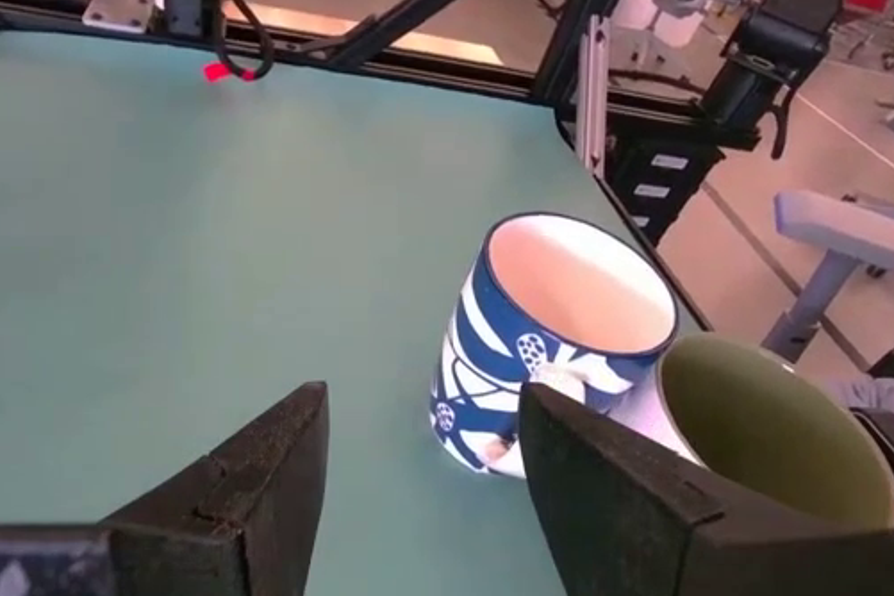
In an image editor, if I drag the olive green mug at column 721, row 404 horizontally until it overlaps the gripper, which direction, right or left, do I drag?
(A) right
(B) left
B
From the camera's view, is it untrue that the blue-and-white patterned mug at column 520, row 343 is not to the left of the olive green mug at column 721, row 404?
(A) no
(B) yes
B
